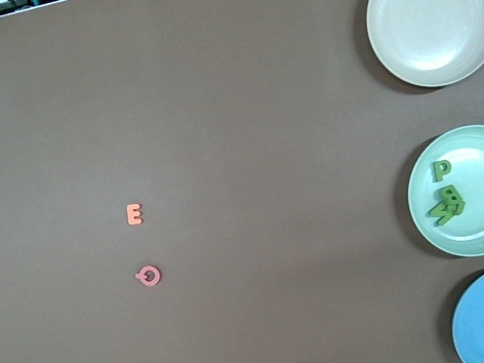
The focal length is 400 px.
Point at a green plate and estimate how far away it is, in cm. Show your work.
Location: (474, 180)
Edges: (474, 125), (474, 255)
Apparent size = 255 - 125 = 130 px
Physical size ≈ 19.7 cm
Depth = focal length * physical size / apparent size = 400 * 19.7 / 130 = 60.6 cm
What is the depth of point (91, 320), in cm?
65.2
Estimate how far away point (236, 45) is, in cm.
60.7
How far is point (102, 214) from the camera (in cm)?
63.5
